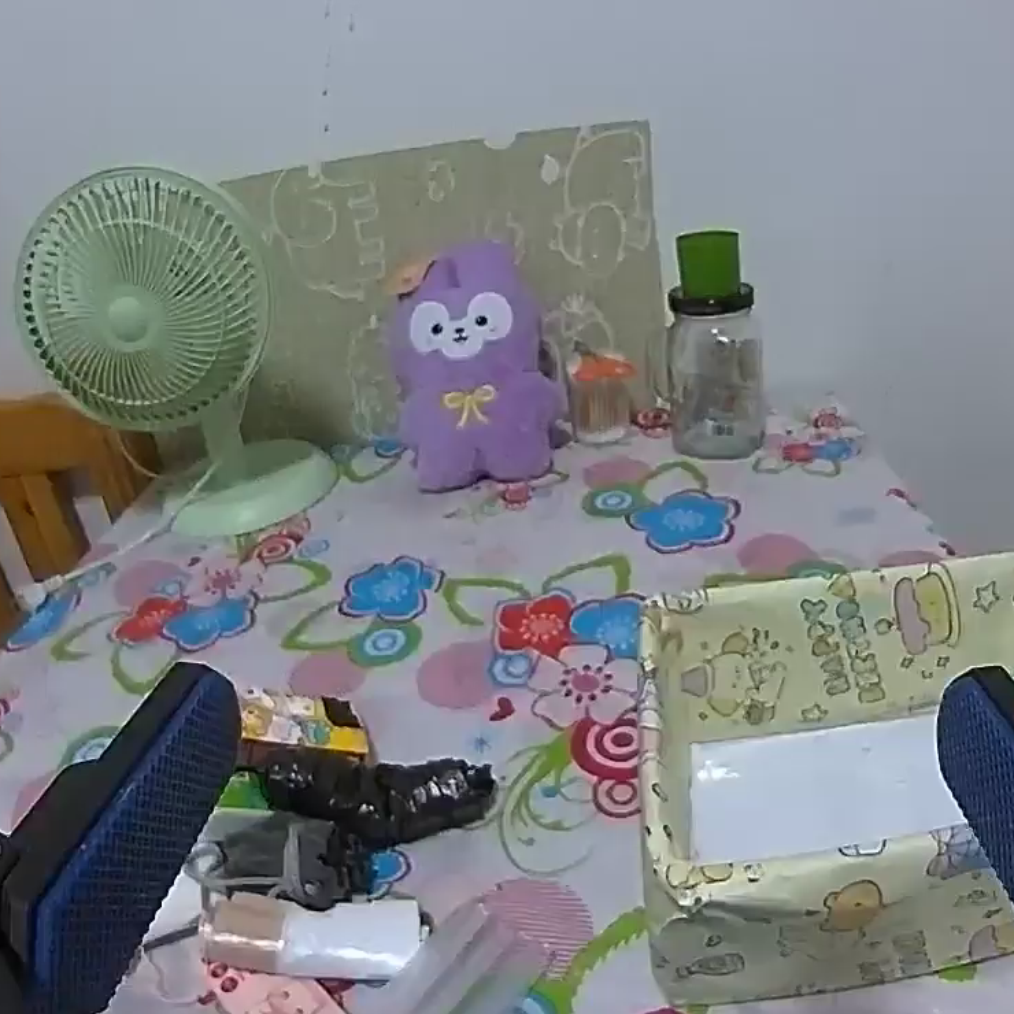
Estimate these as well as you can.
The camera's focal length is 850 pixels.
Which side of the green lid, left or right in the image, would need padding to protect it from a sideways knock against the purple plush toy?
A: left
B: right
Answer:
A: left
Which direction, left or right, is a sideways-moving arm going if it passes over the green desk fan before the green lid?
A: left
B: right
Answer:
B: right
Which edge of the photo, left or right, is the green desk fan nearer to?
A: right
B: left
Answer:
B: left
